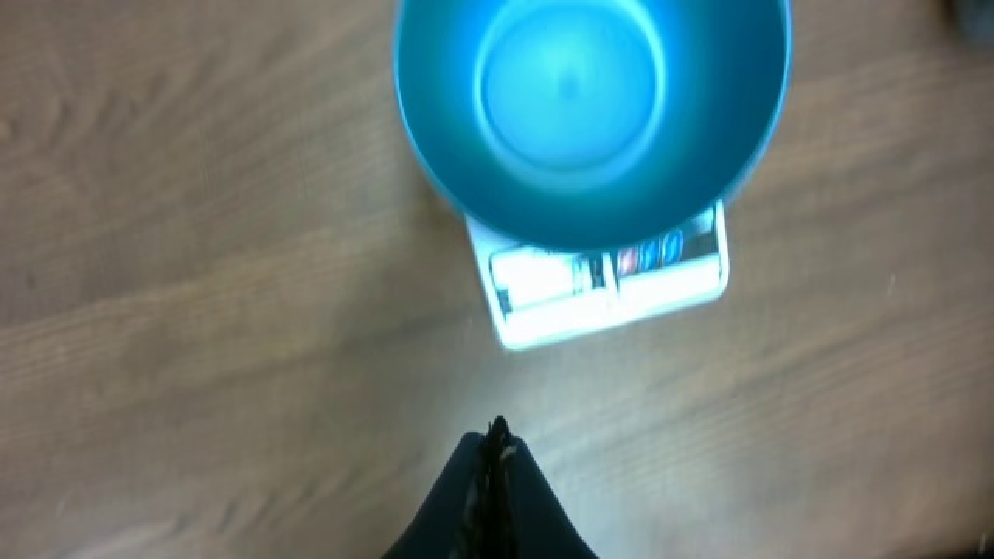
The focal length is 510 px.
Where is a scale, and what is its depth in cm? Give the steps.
Position in the image: (564, 295)
Edge pixels: (483, 285), (729, 268)
Apparent span = sqrt((729 - 483)^2 + (285 - 268)^2) = 247 px
Physical span ≈ 15.7 cm
Distance = focal length * physical span / apparent span = 510 * 15.7 / 247 = 32.4 cm
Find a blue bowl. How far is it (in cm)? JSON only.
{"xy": [592, 107], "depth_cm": 29.0}
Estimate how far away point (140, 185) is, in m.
0.315
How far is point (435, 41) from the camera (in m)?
0.244
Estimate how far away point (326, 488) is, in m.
0.360
